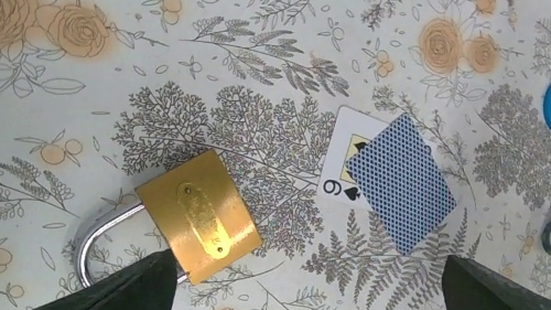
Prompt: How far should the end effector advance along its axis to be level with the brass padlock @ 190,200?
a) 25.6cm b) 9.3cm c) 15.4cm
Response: b

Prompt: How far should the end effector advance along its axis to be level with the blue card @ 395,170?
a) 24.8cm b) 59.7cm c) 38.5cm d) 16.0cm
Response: d

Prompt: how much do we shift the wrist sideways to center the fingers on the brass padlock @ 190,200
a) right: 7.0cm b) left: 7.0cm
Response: b

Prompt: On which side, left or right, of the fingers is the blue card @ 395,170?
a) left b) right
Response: b

